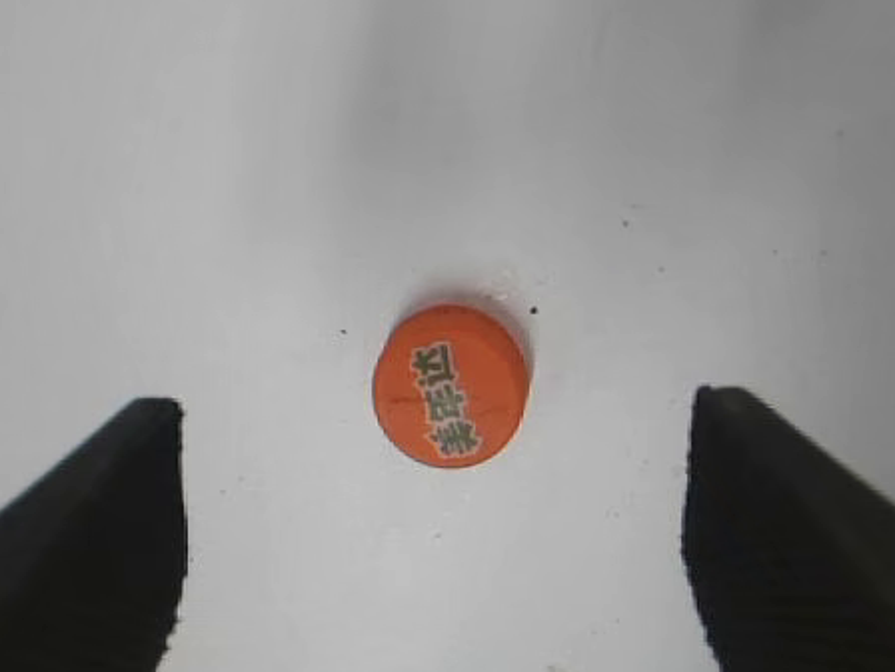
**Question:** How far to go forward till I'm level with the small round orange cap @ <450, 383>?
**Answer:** 0.054 meters more.

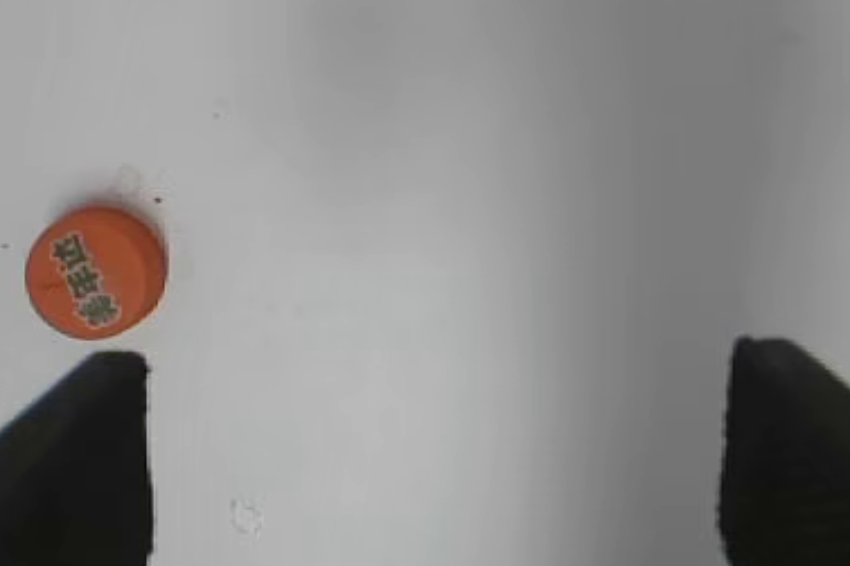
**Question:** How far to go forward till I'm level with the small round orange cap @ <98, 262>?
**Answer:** 0.121 meters more.

